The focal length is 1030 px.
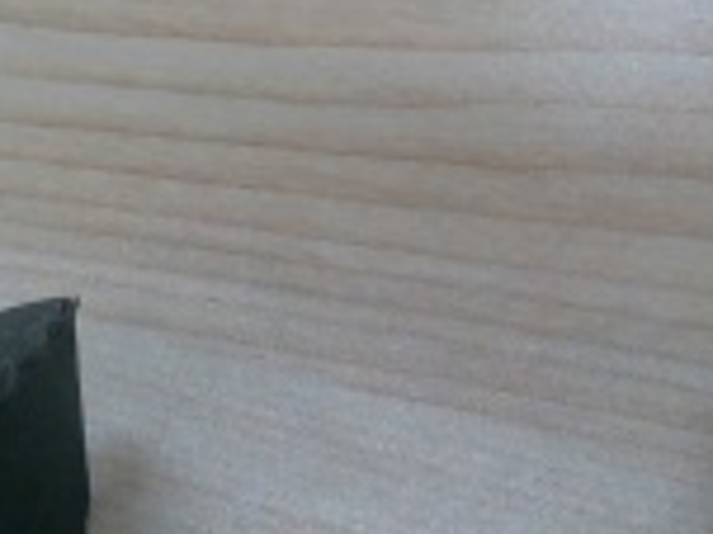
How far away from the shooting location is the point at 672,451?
0.11 m

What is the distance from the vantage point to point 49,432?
8.1 cm

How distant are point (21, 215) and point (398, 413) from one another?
0.168 ft

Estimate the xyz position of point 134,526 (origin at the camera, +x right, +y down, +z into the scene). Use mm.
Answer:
(-22, 26, 102)

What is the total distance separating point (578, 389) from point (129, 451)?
0.158 feet

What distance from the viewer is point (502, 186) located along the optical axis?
4.89 inches

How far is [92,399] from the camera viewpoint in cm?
11.0

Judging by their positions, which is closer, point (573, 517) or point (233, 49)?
point (573, 517)

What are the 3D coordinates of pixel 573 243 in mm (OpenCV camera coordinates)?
(25, -3, 120)

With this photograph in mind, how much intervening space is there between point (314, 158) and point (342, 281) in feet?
0.06

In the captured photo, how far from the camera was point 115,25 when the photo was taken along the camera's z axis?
138 millimetres

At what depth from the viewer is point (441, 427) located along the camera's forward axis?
0.11 meters

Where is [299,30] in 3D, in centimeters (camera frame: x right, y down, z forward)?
(-0.8, -3.1, 13.8)

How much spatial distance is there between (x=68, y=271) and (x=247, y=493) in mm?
34

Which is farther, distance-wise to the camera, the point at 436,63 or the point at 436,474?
the point at 436,63

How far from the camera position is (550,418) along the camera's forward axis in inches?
4.27

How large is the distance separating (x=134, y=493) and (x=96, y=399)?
12mm

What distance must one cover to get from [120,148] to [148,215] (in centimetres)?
1.1

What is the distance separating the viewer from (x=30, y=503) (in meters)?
0.08

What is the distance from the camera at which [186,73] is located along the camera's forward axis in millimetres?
134

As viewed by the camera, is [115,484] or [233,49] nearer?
[115,484]
